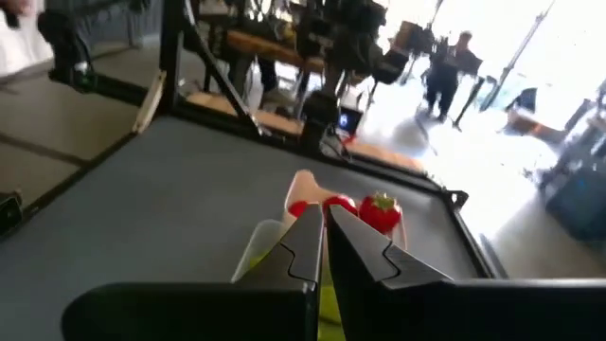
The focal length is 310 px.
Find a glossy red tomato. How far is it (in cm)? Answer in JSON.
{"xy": [380, 207], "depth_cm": 51.3}
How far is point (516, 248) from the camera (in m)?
2.46
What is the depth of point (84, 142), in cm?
193.3
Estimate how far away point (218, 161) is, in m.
0.66
